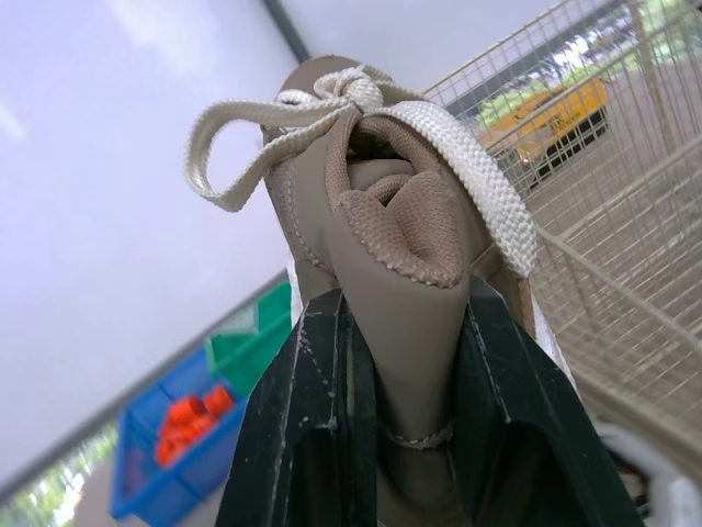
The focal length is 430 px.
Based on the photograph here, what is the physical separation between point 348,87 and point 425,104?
0.90 inches

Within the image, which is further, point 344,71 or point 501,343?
point 344,71

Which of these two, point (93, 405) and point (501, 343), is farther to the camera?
point (93, 405)

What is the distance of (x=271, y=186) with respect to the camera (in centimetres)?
10.8

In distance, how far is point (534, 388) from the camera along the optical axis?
59 millimetres

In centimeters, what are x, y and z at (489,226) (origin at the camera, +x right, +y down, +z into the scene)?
(2.6, -0.7, 8.4)

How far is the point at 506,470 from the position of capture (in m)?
0.061

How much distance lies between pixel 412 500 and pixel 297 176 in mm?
68

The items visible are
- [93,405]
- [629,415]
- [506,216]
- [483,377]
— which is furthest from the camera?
[93,405]

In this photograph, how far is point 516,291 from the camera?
3.56 inches

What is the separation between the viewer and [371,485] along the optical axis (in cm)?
6.1

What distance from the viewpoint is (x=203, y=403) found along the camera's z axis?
54.3 centimetres

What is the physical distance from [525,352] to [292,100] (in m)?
0.085

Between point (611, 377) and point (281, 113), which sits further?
point (611, 377)

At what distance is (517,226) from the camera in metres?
0.084

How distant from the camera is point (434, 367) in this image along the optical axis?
6.7 centimetres

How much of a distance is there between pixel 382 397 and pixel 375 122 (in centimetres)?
6.0

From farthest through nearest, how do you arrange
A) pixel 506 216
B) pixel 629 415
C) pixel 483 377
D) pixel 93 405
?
pixel 93 405 > pixel 629 415 > pixel 506 216 > pixel 483 377

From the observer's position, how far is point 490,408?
0.059 m

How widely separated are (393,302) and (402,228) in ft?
0.053

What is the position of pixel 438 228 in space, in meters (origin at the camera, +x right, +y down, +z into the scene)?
(0.014, -0.006, 0.072)

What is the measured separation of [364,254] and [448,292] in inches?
0.53

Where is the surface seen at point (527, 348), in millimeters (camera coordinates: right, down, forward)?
(25, 12, 63)
